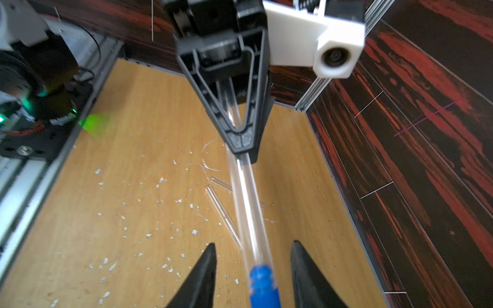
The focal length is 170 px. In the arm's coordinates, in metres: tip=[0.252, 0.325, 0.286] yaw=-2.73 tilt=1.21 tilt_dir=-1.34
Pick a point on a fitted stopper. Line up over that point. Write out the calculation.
Fitted stopper: pixel (263, 282)
Going straight down, the gripper lands at: (250, 251)
Offset right in the image ≈ 0.007 m
Offset up in the image ≈ -0.013 m
Image right, in the arm's axes = (cos(yaw), sin(yaw)) = (cos(-2.73), sin(-2.73)) = (-0.916, -0.400)
Image up, in the arm's axes = (-sin(yaw), cos(yaw)) = (0.400, -0.916)
Move = offset right × image right + offset up × image up = 0.007 × (-0.916, -0.400) + (-0.013) × (0.400, -0.916) = (-0.012, 0.009) m
Target = tip + move = (0.252, 0.325) + (-0.012, 0.009) = (0.240, 0.334) m
Length of the move = √((-0.012)² + 0.009²) = 0.015 m
Already lined up (within 0.02 m)? 0.015 < 0.02, so yes
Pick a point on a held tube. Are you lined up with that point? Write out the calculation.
Held tube: pixel (246, 202)
Going straight down, the gripper lands at: (250, 251)
Offset right in the image ≈ -0.005 m
Offset up in the image ≈ 0.024 m
Image right, in the arm's axes = (cos(yaw), sin(yaw)) = (cos(-2.73), sin(-2.73)) = (-0.916, -0.400)
Image up, in the arm's axes = (-sin(yaw), cos(yaw)) = (0.400, -0.916)
Move = offset right × image right + offset up × image up = -0.005 × (-0.916, -0.400) + 0.024 × (0.400, -0.916) = (0.014, -0.020) m
Target = tip + move = (0.252, 0.325) + (0.014, -0.020) = (0.266, 0.305) m
Length of the move = √(0.014² + (-0.020)²) = 0.024 m
Lined up (within 0.02 m)? 0.024 ≥ 0.02, so no
